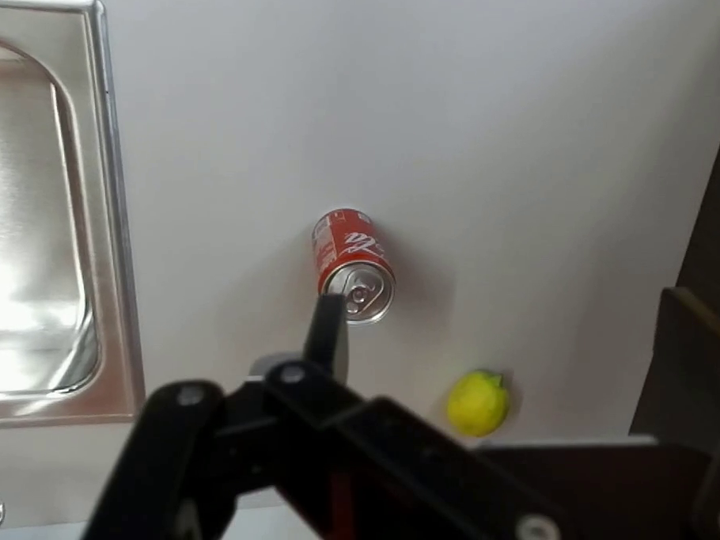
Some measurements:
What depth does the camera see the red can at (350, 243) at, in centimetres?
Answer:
From where the picture was taken, the red can at (350, 243) is about 42.6cm away.
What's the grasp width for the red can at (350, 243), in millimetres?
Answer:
The real-world width of the red can at (350, 243) is close to 54mm.
